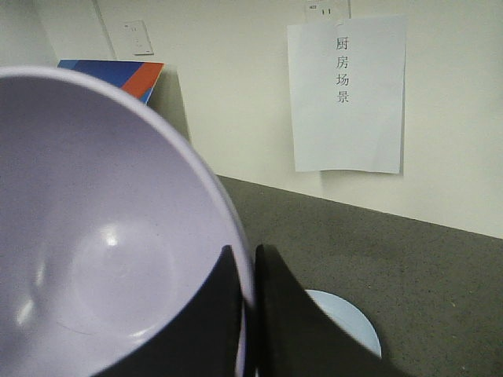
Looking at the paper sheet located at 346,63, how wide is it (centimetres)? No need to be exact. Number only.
21
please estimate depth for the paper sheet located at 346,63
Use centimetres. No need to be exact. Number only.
73
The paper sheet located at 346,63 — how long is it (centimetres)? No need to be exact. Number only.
30
